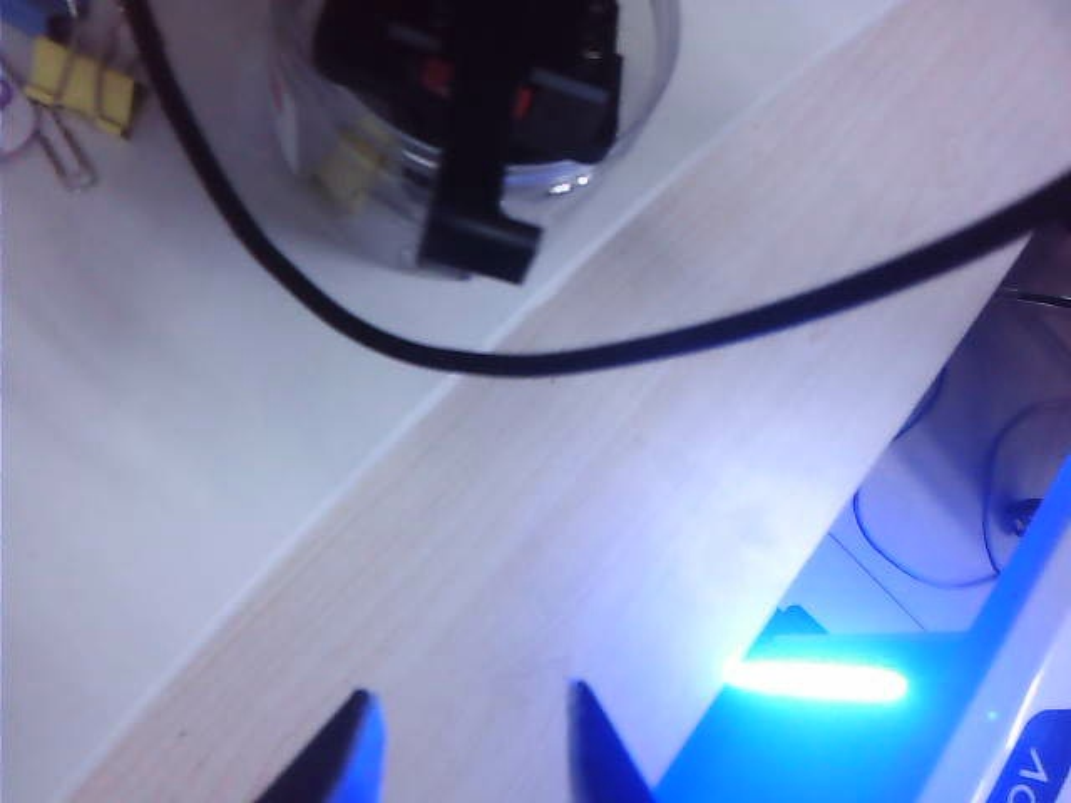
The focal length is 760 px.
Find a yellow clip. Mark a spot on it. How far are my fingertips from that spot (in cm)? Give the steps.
Where the fingertips would meet: pixel (475, 708), depth ≈ 9.5 cm
Yellow clip: pixel (69, 79), depth ≈ 20.0 cm
Forward = object depth - fingertip depth = 20.0 - 9.5 = 10.5 cm
Right of the fingertips ≈ -11.7 cm
Down from the fingertips ≈ -12.3 cm
Distance = sqrt(forward^2 + right^2 + down^2) = sqrt(10.5^2 + (-11.7)^2 + (-12.3)^2) = 20.0 cm
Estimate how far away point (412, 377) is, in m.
0.22
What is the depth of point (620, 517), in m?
0.30
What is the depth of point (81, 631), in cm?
18.6
